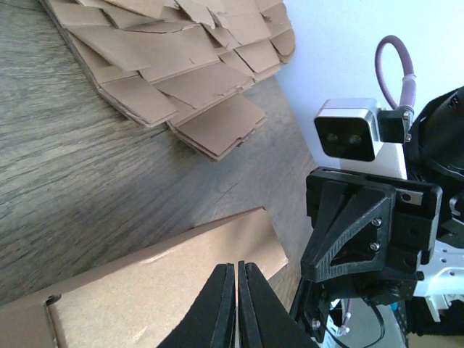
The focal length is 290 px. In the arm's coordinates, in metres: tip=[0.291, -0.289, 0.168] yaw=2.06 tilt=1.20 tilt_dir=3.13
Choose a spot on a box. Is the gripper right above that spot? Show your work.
Box: pixel (127, 302)
Going straight down, the gripper lands at: (127, 296)
Gap right in the picture ≈ 0.001 m
Gap up in the picture ≈ -0.003 m
Picture right, in the arm's axes = (cos(yaw), sin(yaw)) = (cos(2.06), sin(2.06)) = (-0.470, 0.883)
Picture up, in the arm's axes = (-sin(yaw), cos(yaw)) = (-0.883, -0.470)
Move = gap right × picture right + gap up × picture up = 0.001 × (-0.470, 0.883) + (-0.003) × (-0.883, -0.470) = (0.002, 0.002) m
New position = tip + move = (0.291, -0.289) + (0.002, 0.002) = (0.293, -0.287) m
Length of the move = √(0.002² + 0.002²) = 0.003 m
Lined up (within 0.02 m)? 0.003 < 0.02, so yes
